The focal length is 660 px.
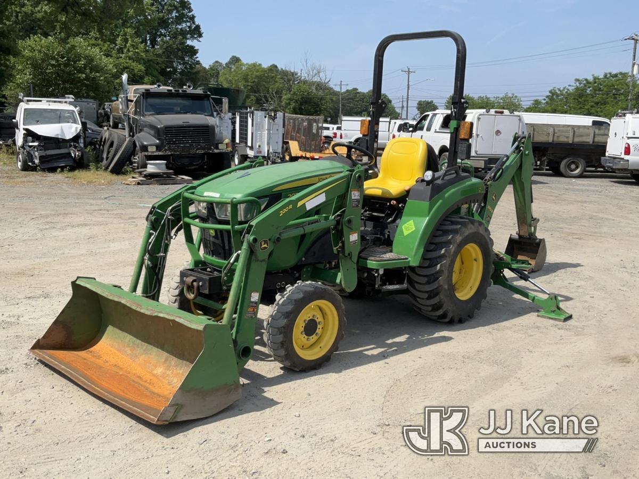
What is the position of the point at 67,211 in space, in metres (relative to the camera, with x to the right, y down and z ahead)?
(-4.56, -0.52, 11.90)

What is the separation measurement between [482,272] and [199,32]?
6858 cm

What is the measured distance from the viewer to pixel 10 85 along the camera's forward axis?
3300 cm

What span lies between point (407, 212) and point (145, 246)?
7.32 feet

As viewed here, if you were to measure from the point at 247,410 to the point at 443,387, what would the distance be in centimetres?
141

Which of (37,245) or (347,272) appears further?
(37,245)

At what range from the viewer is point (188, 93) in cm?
1788

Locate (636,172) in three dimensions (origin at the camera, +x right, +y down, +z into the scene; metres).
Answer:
(9.56, -2.04, 19.88)

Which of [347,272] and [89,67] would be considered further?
[89,67]

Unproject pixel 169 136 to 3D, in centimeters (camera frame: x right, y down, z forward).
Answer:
(-382, -262, 1675)

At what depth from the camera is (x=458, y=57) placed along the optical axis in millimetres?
5777

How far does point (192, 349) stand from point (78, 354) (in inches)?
43.4

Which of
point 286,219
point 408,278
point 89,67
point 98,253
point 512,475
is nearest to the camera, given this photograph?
point 512,475

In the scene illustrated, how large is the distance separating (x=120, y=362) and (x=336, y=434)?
1.75 m

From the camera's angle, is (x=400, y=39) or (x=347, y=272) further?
(x=400, y=39)

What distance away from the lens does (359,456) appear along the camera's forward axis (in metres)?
3.72

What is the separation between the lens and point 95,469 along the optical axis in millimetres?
3553

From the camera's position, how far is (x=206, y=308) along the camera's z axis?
17.9 ft

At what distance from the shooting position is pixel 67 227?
10.3 meters

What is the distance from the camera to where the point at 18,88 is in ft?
106

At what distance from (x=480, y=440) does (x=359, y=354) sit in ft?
5.07

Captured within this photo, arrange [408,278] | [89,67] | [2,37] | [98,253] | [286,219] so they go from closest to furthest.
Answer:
[286,219], [408,278], [98,253], [2,37], [89,67]

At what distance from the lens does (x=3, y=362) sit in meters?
4.97
